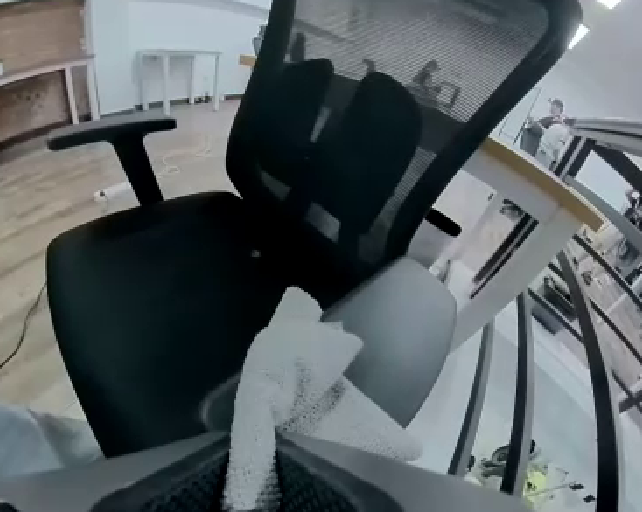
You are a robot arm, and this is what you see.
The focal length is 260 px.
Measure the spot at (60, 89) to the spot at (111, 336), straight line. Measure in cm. 323.2 centimetres
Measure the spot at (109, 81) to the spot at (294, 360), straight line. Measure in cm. 346.0 centimetres
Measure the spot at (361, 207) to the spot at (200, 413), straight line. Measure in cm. 37.9 centimetres
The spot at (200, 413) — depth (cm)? 9.4 centimetres
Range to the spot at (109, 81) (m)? 2.028 metres
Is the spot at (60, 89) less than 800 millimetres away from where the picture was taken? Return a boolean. false
